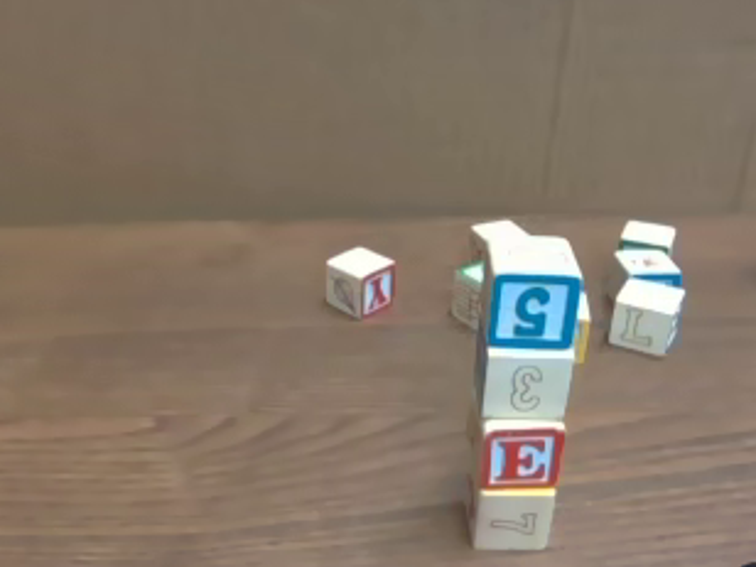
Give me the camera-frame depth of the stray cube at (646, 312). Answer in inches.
16.8 in or so.
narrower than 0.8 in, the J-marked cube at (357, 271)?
No.
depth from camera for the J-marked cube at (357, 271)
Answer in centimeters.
It's roughly 47.2 cm from the lens.
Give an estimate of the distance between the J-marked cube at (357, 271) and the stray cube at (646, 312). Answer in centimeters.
Around 16.1 cm, point to point.
